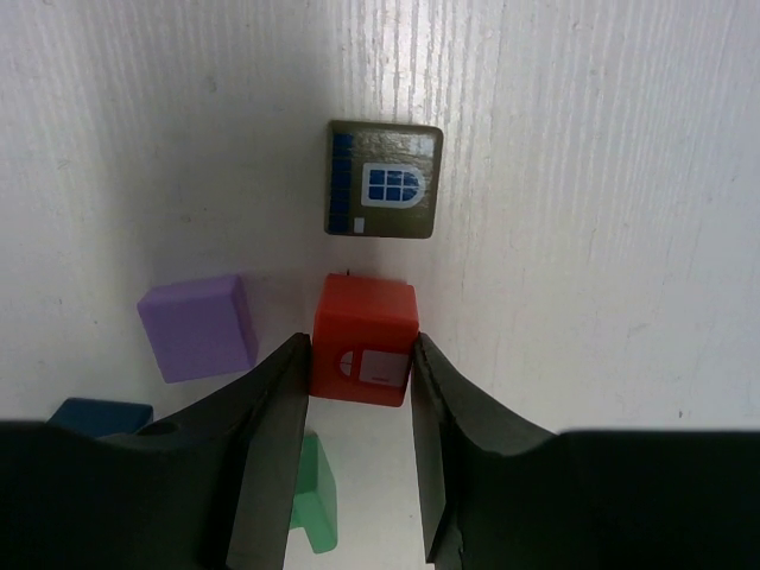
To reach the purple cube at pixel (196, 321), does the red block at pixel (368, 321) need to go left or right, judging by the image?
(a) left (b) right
(a) left

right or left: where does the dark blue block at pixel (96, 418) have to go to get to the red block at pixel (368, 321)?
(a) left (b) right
(b) right

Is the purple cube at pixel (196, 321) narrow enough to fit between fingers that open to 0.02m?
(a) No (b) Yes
(a) No

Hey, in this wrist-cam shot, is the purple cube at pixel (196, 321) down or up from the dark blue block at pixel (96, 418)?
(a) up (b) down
(a) up

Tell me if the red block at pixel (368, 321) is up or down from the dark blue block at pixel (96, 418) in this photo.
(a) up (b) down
(a) up

